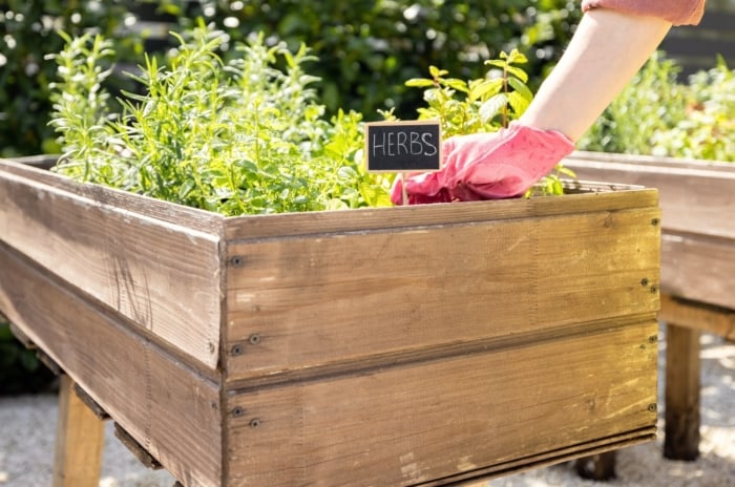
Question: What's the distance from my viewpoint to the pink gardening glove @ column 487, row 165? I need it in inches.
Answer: 66.7 in

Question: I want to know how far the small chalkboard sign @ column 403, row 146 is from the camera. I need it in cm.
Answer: 165.7 cm

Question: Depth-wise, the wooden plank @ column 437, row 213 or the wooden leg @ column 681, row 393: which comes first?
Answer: The wooden plank

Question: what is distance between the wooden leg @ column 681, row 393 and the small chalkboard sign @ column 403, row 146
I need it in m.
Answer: 1.351 m

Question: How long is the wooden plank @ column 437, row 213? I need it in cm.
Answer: 47.8 cm

